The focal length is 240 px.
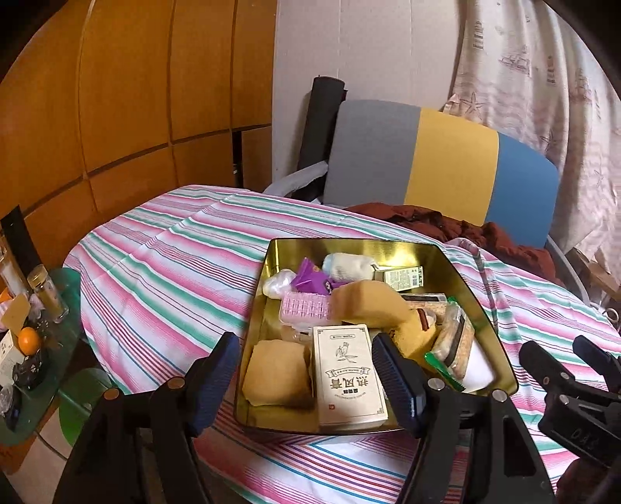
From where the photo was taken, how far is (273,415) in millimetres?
197

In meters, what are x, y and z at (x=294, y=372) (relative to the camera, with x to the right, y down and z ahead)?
(-0.010, 0.092, 0.202)

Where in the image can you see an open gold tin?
[349, 245]

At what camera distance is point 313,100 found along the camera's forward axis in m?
1.026

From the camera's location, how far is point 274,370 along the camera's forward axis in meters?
0.204

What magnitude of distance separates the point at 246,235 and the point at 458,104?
1.198m

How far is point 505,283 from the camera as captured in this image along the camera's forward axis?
372 mm

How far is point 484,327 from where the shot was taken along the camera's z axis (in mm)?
226

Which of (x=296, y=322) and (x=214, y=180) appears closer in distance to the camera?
(x=296, y=322)

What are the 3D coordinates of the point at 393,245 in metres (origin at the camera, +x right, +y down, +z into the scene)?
(0.143, -0.041, 0.369)

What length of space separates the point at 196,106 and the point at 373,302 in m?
1.067

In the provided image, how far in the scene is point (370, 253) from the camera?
14.88 inches

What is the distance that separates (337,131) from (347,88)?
0.360 m

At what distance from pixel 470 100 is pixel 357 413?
133.8 centimetres

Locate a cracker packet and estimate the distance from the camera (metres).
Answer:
[454, 337], 0.203 metres

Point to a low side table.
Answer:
[63,337]

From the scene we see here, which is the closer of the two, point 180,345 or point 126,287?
point 180,345

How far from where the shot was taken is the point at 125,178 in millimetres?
615

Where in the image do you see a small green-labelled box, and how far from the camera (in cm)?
(400, 277), 31.3 cm

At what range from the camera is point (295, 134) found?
1.317m

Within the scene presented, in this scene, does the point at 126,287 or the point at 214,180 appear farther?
the point at 214,180

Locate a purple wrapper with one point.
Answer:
(311, 281)

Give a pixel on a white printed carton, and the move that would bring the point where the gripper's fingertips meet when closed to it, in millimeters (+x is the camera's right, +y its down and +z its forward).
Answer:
(347, 378), offset (34, 51, 43)
